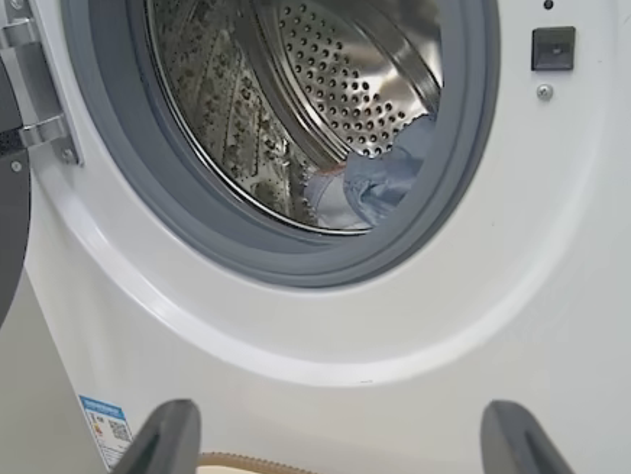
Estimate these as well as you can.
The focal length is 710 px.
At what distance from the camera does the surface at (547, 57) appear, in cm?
37.1 cm

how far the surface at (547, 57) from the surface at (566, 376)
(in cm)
18.4 cm

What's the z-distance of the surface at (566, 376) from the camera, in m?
0.422 m

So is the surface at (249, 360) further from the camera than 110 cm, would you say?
No

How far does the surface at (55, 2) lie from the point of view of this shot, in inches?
20.5 in

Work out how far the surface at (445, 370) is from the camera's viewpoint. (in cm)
46.7 cm

